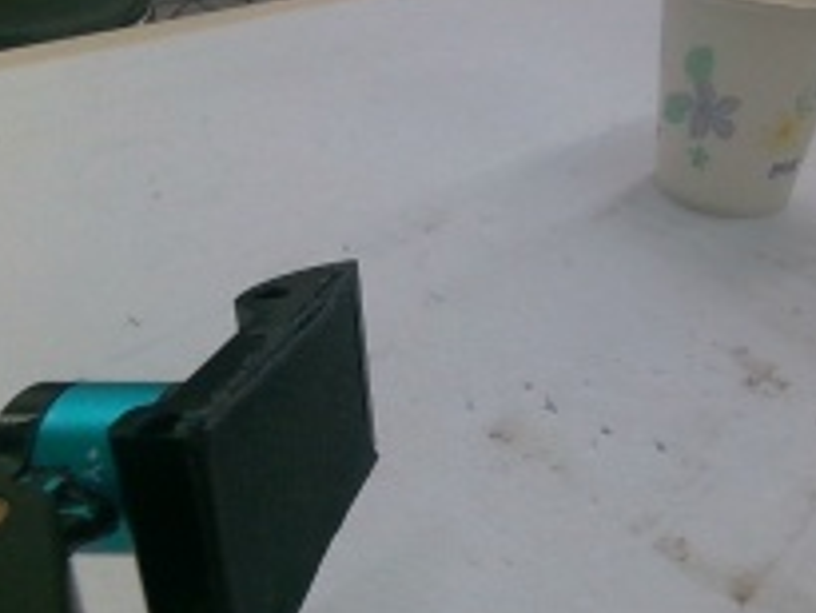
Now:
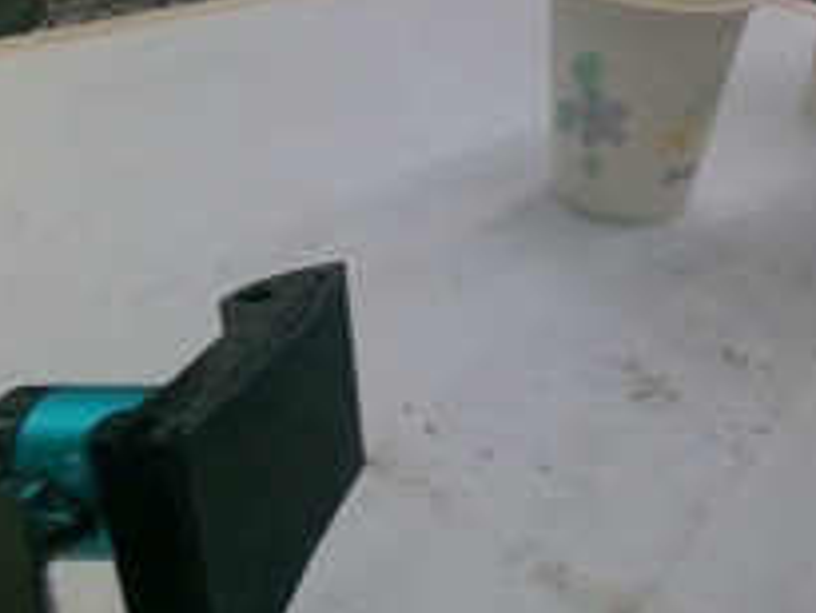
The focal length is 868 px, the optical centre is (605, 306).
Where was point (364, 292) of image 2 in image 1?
[482, 275]
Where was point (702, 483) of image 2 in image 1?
[815, 468]
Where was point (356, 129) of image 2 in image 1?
[464, 118]
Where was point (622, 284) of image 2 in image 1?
[728, 274]
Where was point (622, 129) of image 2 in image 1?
[731, 122]
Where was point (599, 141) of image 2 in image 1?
[707, 133]
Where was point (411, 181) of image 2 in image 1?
[519, 169]
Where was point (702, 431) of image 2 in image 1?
[813, 419]
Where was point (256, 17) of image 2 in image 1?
[363, 10]
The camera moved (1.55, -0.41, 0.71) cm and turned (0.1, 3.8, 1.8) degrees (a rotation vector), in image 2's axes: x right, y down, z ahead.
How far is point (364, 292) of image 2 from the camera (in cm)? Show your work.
Match in image 1: (482, 275)
Lens distortion: small
Without the rotation = (482, 275) rotated by (-0.1, -3.8, -1.8) degrees = (422, 281)
Shift in x = 422 - 364 = 58 px
Pixels from centre = 422 - 605 = -183 px
Depth = (focal length · move right - pixels from centre · move ahead) / shift = (868 · 1.55 - (-183) · 0.71) / 58 = (1345.4 - (-129.93)) / 58 = 1475.33 / 58 = 25.4 cm
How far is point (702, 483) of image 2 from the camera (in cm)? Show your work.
Match in image 1: (815, 468)
Lens distortion: small
Without the rotation = (815, 468) rotated by (-0.1, -3.8, -1.8) degrees = (760, 462)
Shift in x = 760 - 702 = 58 px
Pixels from centre = 760 - 605 = 155 px
Depth = (focal length · move right - pixels from centre · move ahead) / shift = (868 · 1.55 - 155 · 0.71) / 58 = (1345.4 - 110.05) / 58 = 1235.35 / 58 = 21.3 cm
